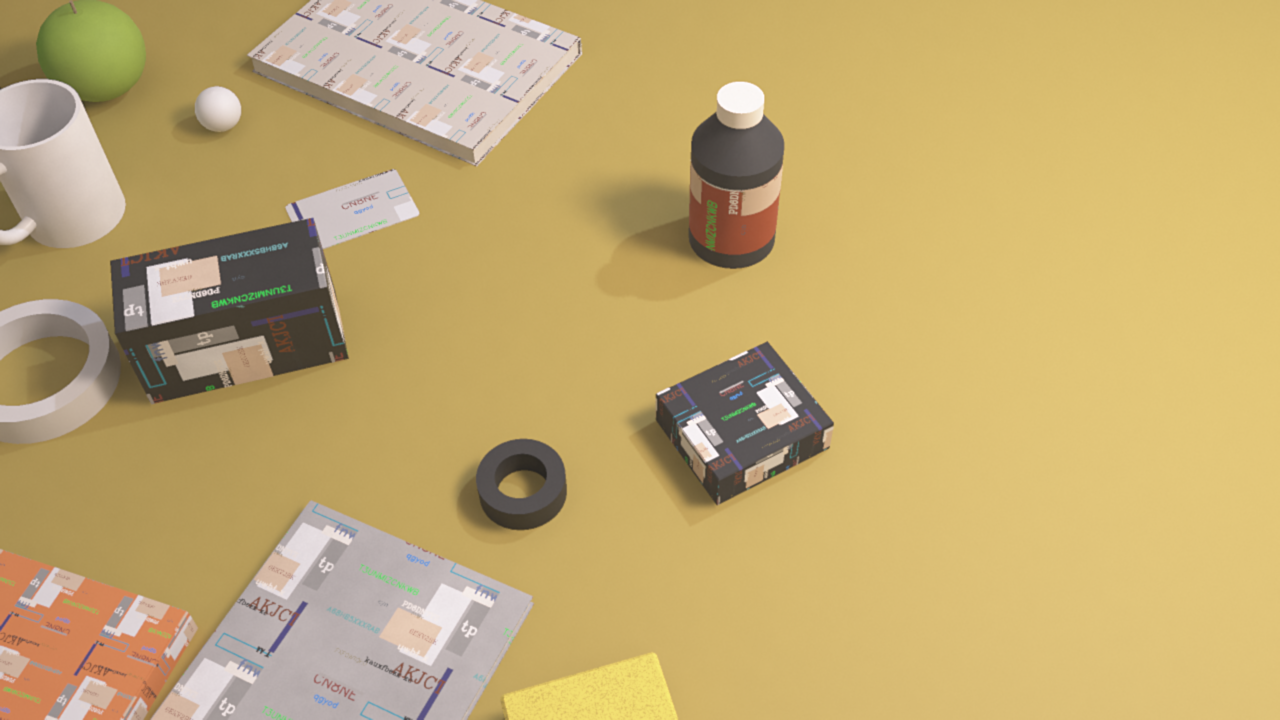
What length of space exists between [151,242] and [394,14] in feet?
0.920

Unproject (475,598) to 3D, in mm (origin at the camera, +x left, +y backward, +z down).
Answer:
(95, -761, 138)

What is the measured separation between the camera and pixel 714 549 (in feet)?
2.592

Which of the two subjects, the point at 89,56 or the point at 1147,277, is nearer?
the point at 1147,277

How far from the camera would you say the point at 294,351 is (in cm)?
86.0

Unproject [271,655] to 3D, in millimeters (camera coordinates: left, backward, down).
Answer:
(207, -741, 166)

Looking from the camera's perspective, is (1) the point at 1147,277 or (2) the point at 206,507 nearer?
(2) the point at 206,507

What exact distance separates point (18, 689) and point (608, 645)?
323mm

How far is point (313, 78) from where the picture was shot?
3.381 feet

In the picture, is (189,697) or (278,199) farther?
(278,199)

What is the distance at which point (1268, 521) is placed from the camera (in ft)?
2.617

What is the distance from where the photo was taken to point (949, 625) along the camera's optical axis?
758 millimetres

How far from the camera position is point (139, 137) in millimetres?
1017

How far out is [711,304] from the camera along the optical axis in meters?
0.908

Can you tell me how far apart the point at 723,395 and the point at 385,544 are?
225 millimetres

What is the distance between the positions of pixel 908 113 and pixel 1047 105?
10.9cm

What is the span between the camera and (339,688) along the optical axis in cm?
72.8
